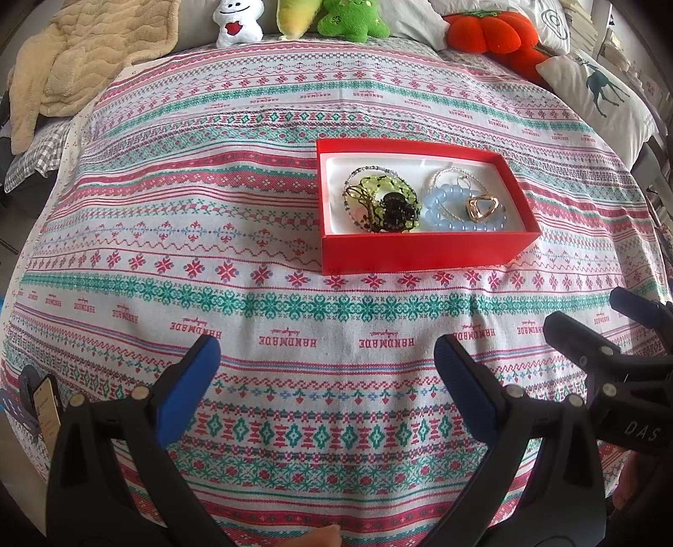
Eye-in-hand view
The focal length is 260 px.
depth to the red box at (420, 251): 6.8 inches
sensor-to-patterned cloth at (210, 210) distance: 8.1 inches
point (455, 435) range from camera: 5.3 inches
